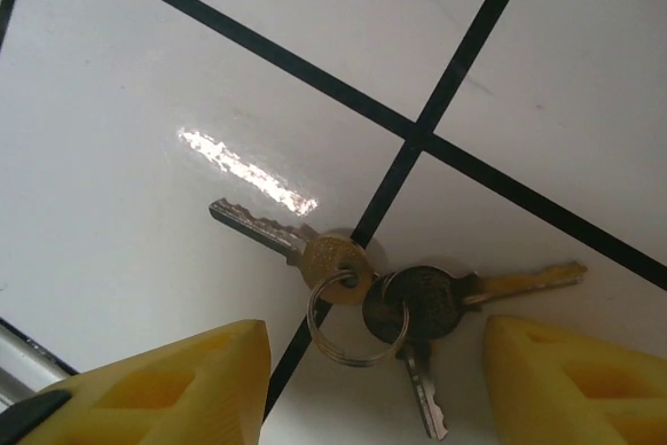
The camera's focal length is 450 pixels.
| camera-to-silver key at column 415, row 353 distance | 9.7 cm |
| sideways and up-down gripper shift to the silver key at column 415, row 353 | 0.9 cm right, 0.5 cm down |
